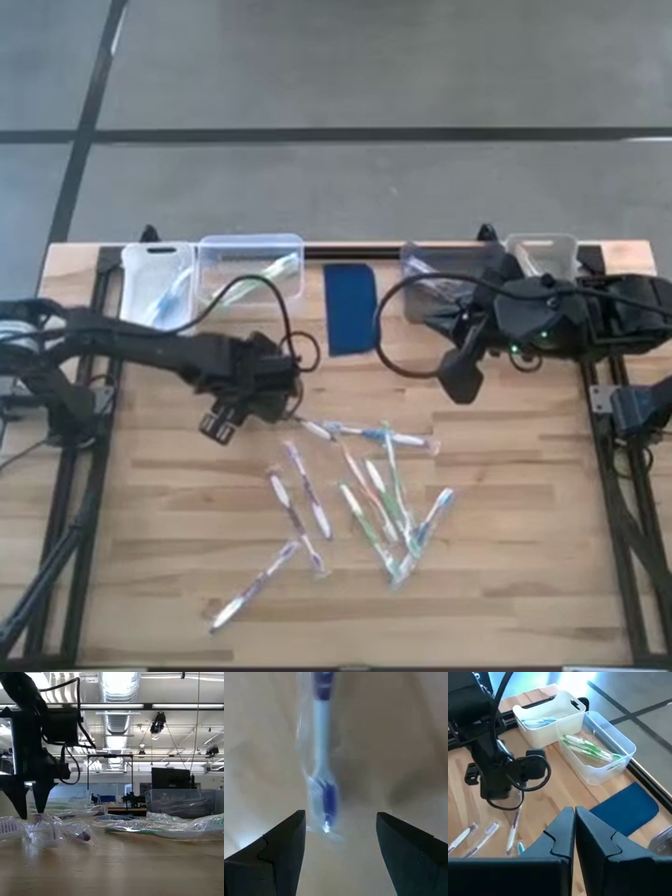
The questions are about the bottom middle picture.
depth of the blue-and-white wrapped toothbrush near (322, 763): 0.11 m.
side shift to align with the blue-and-white wrapped toothbrush near (322, 763): Left by 0.01 m.
